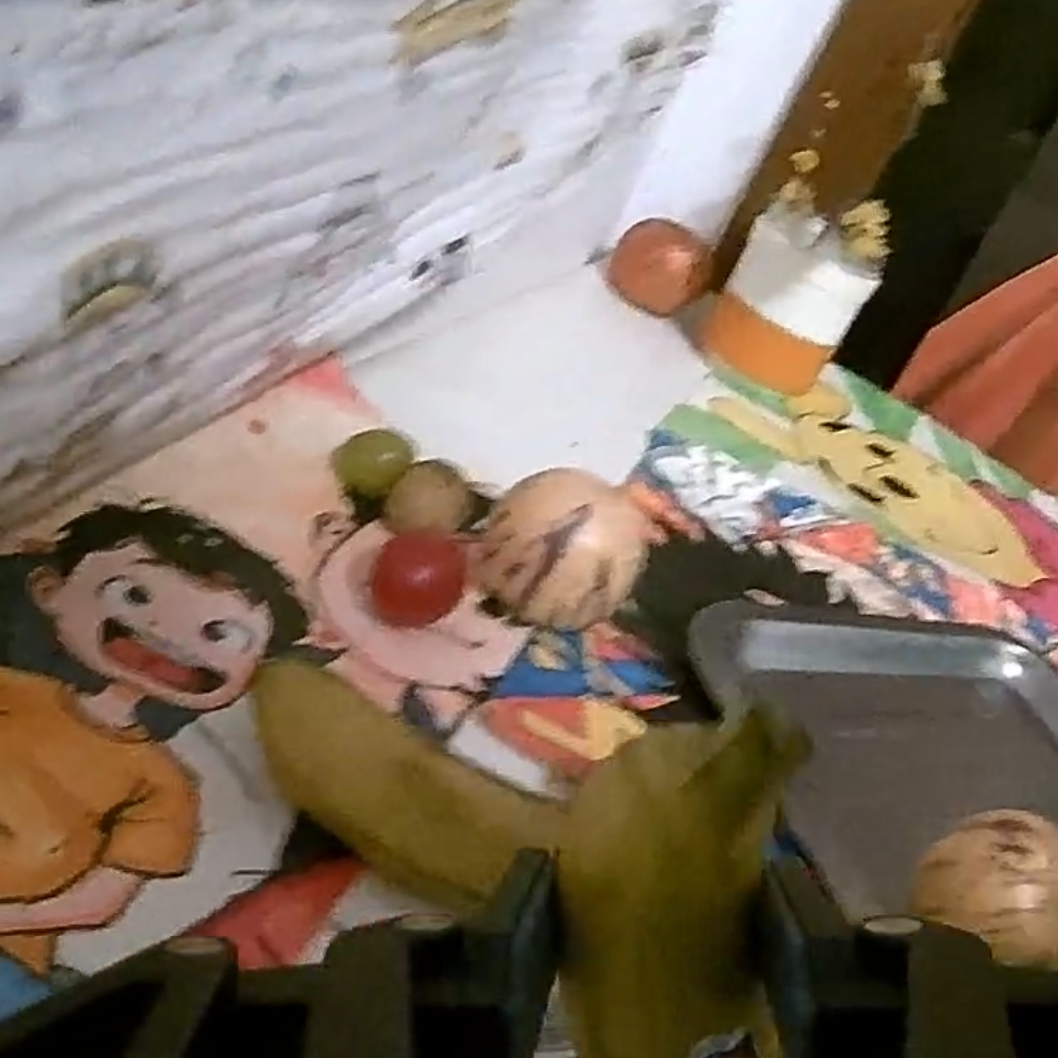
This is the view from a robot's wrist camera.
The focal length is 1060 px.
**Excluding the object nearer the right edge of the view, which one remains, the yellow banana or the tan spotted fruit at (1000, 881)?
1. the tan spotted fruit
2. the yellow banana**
2.

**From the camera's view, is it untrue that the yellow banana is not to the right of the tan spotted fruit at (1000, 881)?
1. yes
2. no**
2.

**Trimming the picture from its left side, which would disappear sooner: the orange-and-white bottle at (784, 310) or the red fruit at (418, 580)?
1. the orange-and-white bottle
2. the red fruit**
2.

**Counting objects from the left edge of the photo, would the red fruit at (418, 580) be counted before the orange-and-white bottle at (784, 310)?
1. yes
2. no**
1.

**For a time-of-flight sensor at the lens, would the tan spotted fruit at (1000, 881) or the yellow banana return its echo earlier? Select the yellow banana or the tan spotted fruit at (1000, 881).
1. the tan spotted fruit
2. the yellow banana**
2.

